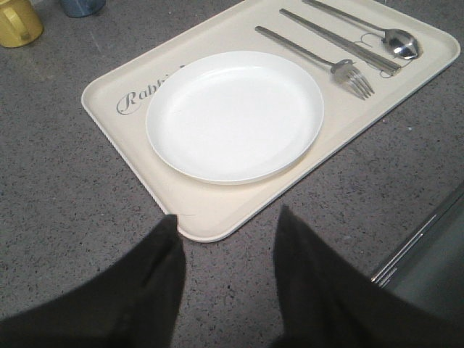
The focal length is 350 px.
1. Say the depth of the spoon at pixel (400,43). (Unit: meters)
0.415 meters
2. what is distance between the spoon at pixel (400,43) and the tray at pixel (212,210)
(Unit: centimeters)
29.5 centimeters
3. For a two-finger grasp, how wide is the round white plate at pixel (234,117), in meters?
0.179 meters
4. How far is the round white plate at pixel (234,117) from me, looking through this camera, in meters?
0.379 meters
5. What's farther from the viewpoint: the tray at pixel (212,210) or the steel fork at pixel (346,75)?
The steel fork
